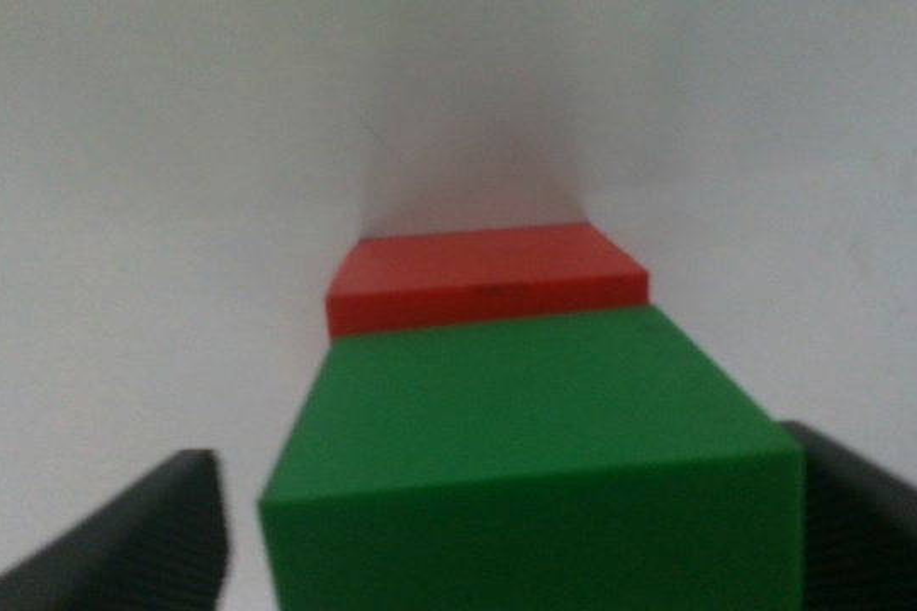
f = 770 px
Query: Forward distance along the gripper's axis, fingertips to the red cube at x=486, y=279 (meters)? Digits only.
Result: 0.024
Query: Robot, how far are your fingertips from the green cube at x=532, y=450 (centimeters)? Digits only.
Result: 3.5
